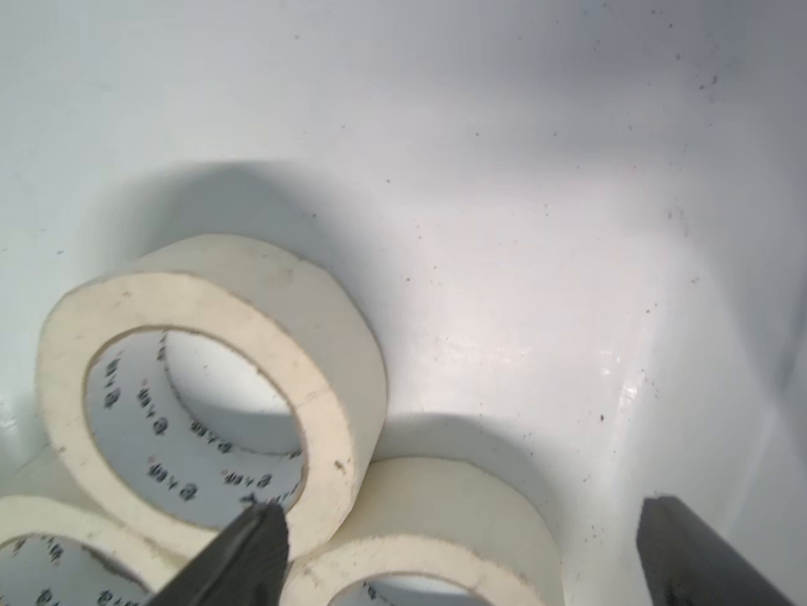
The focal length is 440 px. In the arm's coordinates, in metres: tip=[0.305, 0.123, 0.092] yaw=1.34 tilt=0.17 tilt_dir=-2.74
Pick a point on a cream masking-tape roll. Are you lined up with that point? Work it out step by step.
Cream masking-tape roll: at (222, 312)
Where the gripper would land: (475, 366)
Gap right in the picture ~ -0.076 m
Gap up in the picture ~ 0.030 m
Picture right, in the arm's axes = (cos(yaw), sin(yaw)) = (cos(1.34), sin(1.34)) = (0.229, 0.973)
Picture up, in the arm's axes = (-sin(yaw), cos(yaw)) = (-0.973, 0.229)
Move = gap right * picture right + gap up * picture up = -0.076 * (0.229, 0.973) + 0.030 * (-0.973, 0.229) = (-0.047, -0.067) m
Goal = tip + move = (0.305, 0.123) + (-0.047, -0.067) = (0.258, 0.056) m
Distance to move = sqrt((-0.047)**2 + (-0.067)**2) = 0.082 m
Lined up (within 0.02 m)? 0.082 >= 0.02, so no
